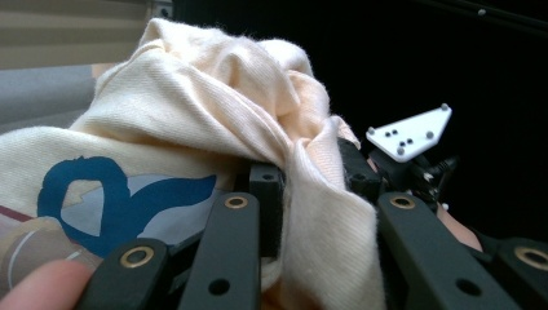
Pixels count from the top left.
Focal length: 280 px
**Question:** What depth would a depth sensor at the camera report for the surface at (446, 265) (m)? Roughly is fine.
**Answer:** Depth: 0.05m.

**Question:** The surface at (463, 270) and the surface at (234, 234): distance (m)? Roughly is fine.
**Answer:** The distance is about 0.05m.

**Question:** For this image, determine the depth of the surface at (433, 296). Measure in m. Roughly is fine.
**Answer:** I'd say 0.05m.

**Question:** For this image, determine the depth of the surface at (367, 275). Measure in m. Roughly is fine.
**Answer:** It's roughly 0.07m from the lens.

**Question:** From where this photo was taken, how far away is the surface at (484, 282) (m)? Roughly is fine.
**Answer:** It's 0.05m away.

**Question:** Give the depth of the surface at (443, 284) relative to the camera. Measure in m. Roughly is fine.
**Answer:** 0.05m from the camera.

